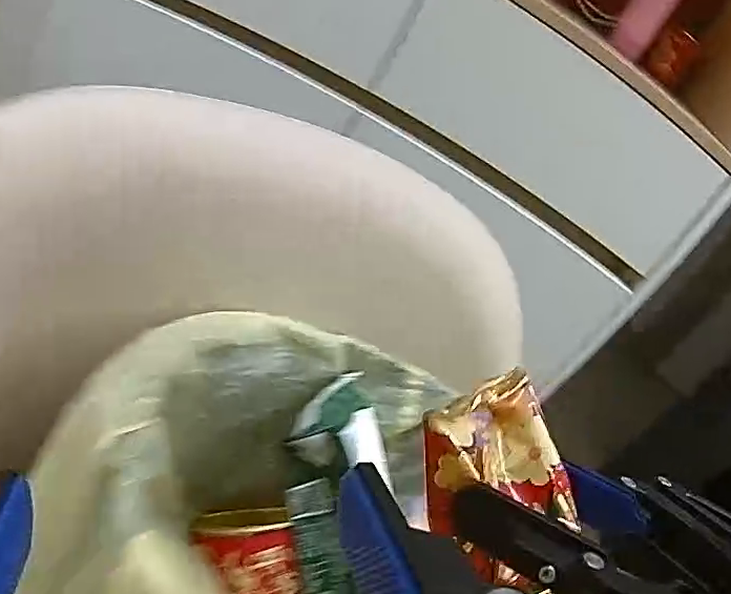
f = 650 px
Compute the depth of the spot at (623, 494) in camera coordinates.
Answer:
21.7 cm
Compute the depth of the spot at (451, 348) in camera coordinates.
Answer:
34.7 cm
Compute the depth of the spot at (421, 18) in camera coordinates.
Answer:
65.2 cm
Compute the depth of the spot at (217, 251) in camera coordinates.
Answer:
26.9 cm
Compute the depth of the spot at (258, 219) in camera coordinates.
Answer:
27.7 cm
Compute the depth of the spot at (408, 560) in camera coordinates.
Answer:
9.3 cm
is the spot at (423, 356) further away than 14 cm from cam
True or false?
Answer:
True
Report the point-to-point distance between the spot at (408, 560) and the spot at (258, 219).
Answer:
20.5 cm
